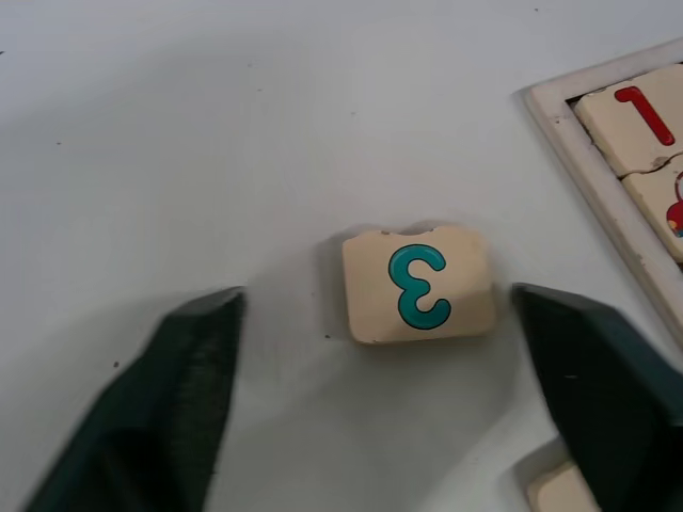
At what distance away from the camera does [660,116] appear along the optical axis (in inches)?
4.77

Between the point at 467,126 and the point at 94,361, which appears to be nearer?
the point at 94,361

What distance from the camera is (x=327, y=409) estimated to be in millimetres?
97

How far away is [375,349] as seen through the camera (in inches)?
4.02

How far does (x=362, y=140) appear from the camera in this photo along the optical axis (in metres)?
0.122

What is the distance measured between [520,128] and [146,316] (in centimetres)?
11.5

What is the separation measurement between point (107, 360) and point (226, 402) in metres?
0.034

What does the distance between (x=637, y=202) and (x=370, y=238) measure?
74 mm

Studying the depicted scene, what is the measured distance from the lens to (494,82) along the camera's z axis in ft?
0.426

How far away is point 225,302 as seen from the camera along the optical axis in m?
0.090

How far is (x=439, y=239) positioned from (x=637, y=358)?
0.173 feet

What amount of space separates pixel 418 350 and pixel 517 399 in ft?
0.083

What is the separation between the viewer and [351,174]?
0.118m

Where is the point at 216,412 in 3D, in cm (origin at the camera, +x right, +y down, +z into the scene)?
(-2.4, 3.0, 8.0)

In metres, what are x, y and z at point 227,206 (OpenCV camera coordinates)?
(-0.030, -0.013, 0.114)

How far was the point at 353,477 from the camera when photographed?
9.3cm

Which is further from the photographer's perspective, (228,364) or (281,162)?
(281,162)

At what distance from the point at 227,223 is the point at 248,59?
0.056m

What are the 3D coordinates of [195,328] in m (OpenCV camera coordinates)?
(-0.026, 0.013, 0.074)

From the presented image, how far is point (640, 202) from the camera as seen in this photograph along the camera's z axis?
0.113 metres

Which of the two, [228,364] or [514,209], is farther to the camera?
[514,209]
